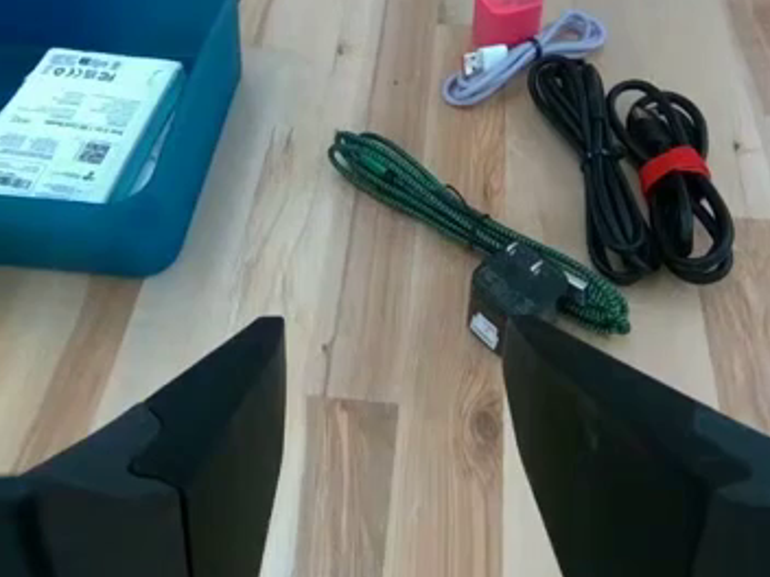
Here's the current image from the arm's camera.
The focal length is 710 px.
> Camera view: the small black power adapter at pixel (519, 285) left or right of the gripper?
That's right.
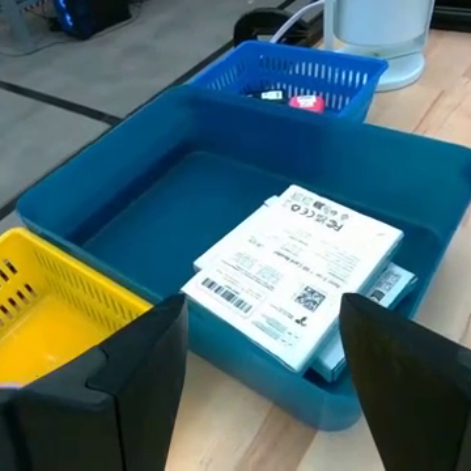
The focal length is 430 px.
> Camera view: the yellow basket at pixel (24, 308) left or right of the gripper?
That's left.
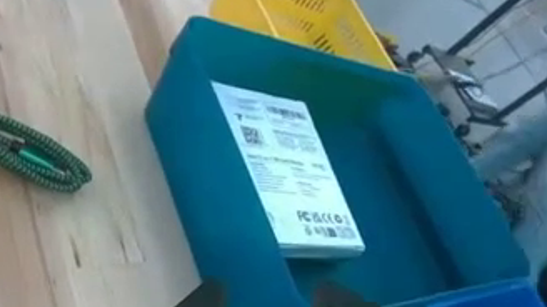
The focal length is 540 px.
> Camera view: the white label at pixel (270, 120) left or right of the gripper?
That's right.
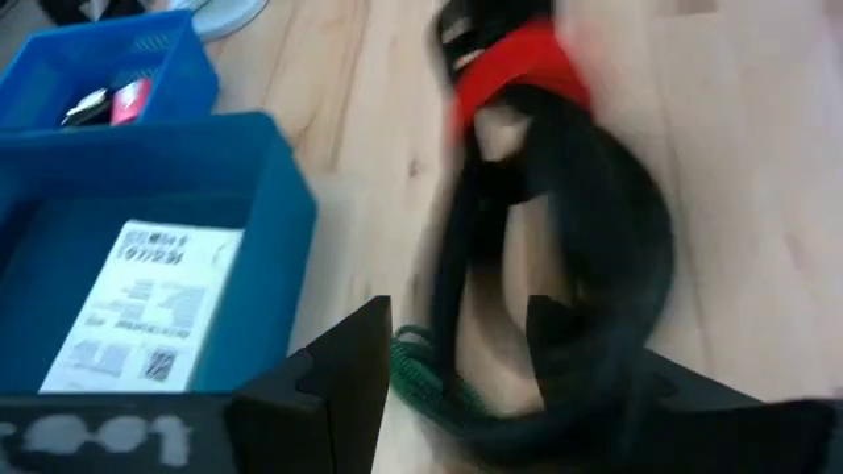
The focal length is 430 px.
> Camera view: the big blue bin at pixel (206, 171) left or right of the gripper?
That's left.
